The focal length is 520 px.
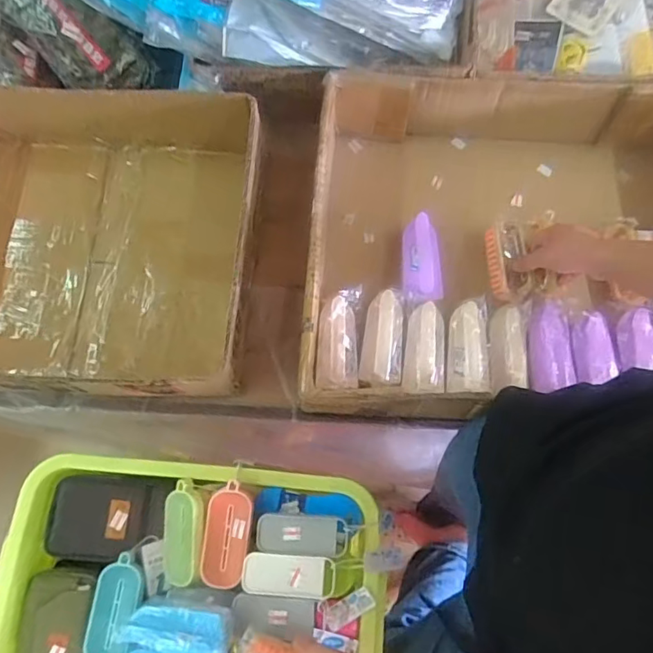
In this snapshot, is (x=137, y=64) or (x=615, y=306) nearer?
(x=615, y=306)

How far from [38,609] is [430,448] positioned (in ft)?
2.526

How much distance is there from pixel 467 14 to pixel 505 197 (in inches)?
12.68

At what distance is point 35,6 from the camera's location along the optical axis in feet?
2.764

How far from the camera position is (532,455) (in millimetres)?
483

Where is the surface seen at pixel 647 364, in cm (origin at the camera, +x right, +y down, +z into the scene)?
(44.5, 5.3, 70.9)

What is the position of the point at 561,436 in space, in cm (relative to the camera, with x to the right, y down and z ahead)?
(21.5, 10.1, 46.8)

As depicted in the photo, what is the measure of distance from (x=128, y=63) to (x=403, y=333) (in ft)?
2.017

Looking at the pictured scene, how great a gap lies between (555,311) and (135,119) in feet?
2.273

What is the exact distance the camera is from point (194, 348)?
32.47 inches

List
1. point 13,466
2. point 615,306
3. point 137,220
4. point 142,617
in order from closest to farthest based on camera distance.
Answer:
1. point 142,617
2. point 615,306
3. point 137,220
4. point 13,466

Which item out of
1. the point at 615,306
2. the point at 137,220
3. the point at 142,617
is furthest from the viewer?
the point at 137,220

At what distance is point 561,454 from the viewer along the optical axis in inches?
18.36

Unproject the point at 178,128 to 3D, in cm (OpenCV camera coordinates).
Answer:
(-23.4, -31.3, 84.2)

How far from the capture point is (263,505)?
2.386 ft

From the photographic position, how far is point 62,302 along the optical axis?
808 mm

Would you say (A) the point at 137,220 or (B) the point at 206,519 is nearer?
(B) the point at 206,519

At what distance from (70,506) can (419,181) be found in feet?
2.575

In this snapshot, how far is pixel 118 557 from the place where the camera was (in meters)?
0.706

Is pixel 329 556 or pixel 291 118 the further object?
pixel 291 118

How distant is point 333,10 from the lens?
76.3cm

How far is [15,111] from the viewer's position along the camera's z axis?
83.6 cm

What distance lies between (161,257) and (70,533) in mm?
419
